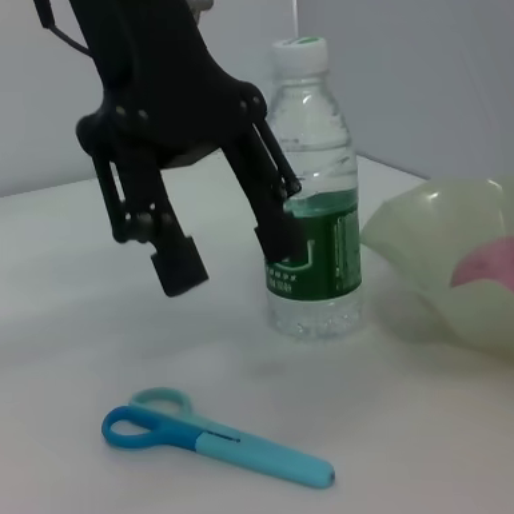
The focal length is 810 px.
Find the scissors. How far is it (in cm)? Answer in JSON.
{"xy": [183, 430], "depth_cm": 39.9}
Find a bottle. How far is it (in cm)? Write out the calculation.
Position in the image: (313, 290)
Endpoints: (305, 37), (316, 338)
Span in the image = sqrt((316 - 305)^2 + (338 - 37)^2) = 301 px
Physical span: about 17.6 cm
Distance from the camera = focal length * physical span / span in the image = 810 * 17.6 / 301 = 47.4 cm
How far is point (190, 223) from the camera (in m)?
0.71
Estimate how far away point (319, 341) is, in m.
0.48
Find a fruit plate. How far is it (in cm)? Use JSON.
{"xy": [426, 230], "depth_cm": 54.3}
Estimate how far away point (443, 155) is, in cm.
73.1
